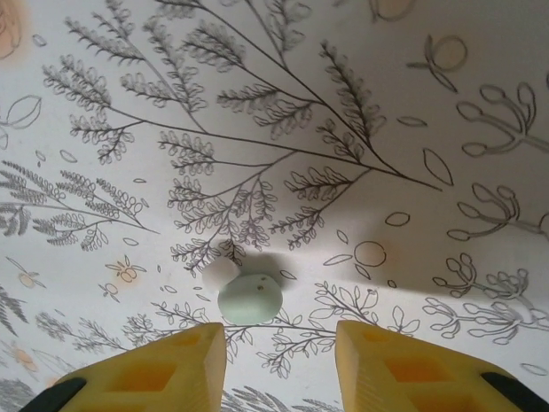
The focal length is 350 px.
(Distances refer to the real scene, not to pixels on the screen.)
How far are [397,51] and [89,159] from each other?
102 mm

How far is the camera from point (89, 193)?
126mm

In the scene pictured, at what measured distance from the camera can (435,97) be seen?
0.257ft

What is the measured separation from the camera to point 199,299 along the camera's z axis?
0.13m

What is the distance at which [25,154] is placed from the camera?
0.419ft

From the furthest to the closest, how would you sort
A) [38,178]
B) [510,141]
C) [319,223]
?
[38,178] > [319,223] > [510,141]

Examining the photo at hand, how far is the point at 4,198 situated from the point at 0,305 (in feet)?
0.25

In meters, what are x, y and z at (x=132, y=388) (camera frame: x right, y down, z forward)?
(-0.029, 0.037, 0.070)

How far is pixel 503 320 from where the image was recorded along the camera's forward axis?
9.6 cm

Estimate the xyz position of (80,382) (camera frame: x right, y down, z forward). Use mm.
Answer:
(-35, 32, 63)

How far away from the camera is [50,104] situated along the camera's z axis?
11.4cm

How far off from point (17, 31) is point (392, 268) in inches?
5.30

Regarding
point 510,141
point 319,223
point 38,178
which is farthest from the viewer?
point 38,178

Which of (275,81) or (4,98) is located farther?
(4,98)

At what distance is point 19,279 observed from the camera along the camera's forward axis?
16.5 centimetres

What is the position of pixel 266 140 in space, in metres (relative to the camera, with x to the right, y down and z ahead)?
(-0.002, -0.018, 0.096)

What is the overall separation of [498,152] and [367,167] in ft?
0.10

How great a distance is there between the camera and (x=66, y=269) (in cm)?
15.0

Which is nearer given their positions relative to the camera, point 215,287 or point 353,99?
point 353,99

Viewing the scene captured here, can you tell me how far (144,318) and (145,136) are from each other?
0.269 ft

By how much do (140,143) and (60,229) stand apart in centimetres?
6.2

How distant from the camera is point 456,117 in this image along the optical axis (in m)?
0.08

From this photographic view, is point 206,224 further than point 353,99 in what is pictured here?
Yes
